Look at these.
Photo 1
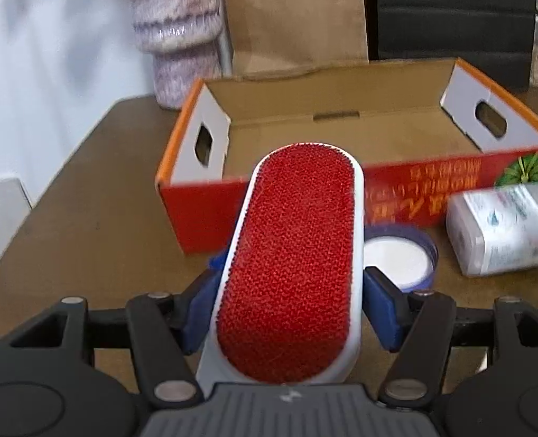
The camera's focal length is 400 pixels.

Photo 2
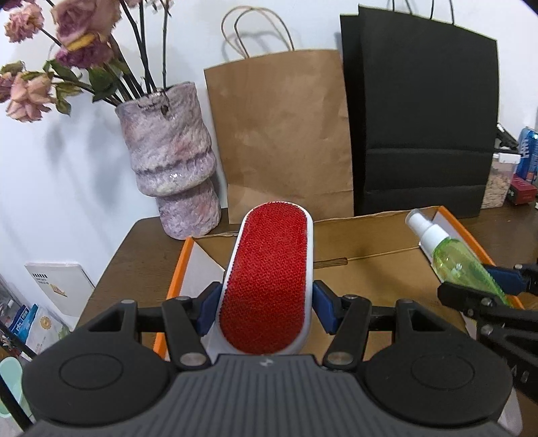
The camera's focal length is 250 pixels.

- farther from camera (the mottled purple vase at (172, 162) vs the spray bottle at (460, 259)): mottled purple vase
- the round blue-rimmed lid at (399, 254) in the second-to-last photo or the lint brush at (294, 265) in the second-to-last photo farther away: round blue-rimmed lid
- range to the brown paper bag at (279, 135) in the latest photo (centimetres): 34.5
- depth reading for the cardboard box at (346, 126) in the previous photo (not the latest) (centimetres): 45.7
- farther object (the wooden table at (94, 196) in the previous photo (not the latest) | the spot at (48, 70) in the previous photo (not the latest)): spot at (48, 70) in the previous photo (not the latest)
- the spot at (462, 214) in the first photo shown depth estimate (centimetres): 25.7
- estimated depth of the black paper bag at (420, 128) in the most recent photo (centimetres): 28.3
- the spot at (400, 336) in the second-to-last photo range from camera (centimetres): 10.2
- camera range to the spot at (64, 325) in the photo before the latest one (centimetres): 8.7
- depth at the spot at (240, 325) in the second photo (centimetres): 12.3
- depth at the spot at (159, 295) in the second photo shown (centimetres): 31.1
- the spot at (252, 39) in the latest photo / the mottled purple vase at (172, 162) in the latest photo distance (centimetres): 23.2
